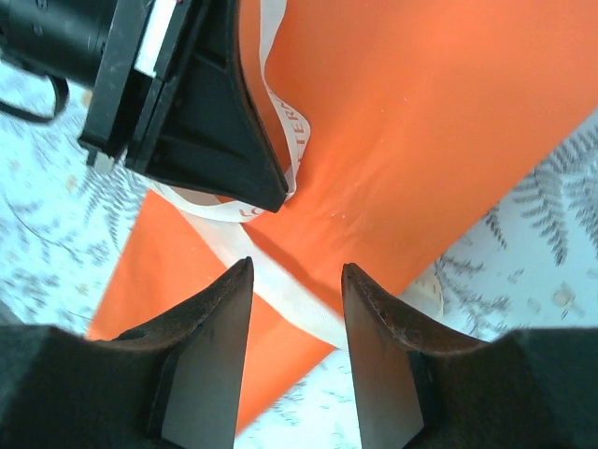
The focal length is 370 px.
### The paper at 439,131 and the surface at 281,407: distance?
0.201 metres

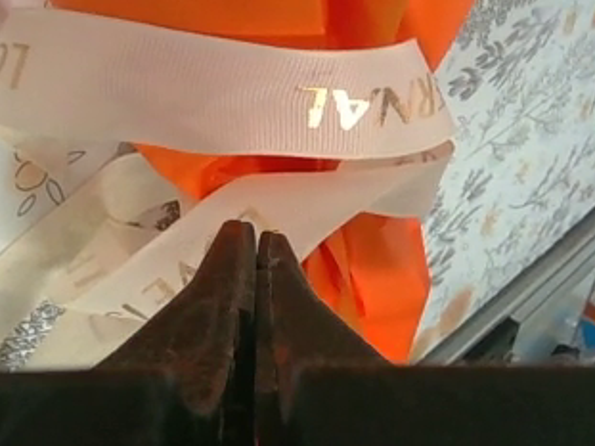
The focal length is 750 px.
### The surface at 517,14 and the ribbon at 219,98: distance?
0.278 metres

